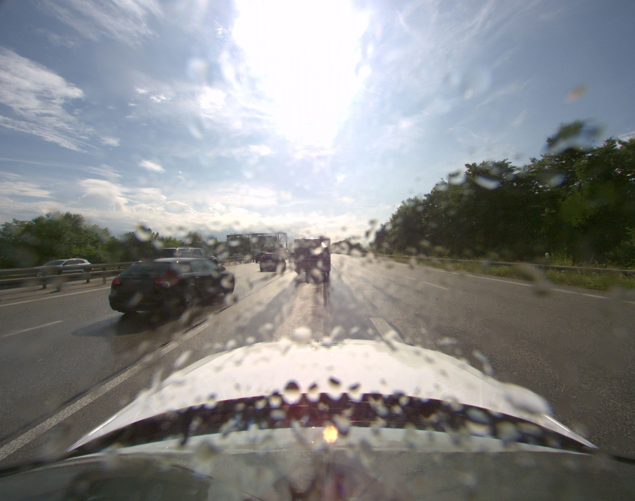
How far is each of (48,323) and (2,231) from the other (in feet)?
178

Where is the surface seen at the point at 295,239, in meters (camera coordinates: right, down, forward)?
(-1.54, -0.53, 13.96)

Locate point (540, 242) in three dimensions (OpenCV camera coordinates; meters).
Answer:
(13.13, -0.39, 14.30)

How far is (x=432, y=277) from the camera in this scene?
13.3m

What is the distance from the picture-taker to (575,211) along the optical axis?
1302 centimetres

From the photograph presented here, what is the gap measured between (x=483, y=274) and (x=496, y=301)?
9.29m

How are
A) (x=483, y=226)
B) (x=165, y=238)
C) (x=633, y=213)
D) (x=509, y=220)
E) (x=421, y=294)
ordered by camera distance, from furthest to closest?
(x=165, y=238)
(x=483, y=226)
(x=509, y=220)
(x=633, y=213)
(x=421, y=294)

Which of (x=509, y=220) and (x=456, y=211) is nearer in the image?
(x=509, y=220)

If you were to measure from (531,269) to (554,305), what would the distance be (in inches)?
287

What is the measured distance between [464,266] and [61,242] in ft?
164

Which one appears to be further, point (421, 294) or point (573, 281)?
point (573, 281)

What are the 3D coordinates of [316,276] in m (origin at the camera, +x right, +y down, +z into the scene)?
(-0.29, 1.59, 13.80)

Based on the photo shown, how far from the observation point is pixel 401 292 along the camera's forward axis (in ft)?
28.2

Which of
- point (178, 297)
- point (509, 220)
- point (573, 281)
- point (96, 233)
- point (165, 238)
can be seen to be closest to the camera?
point (178, 297)

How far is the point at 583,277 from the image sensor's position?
947cm

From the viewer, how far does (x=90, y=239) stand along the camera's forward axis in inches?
1547

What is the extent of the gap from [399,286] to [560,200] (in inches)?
515

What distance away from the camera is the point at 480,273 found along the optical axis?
1524 centimetres

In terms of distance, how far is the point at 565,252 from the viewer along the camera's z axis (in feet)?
41.7

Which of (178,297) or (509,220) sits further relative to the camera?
(509,220)

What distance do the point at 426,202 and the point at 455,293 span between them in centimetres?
2148

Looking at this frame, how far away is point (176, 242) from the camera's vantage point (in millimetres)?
74202

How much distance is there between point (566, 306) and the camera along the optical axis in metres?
6.16
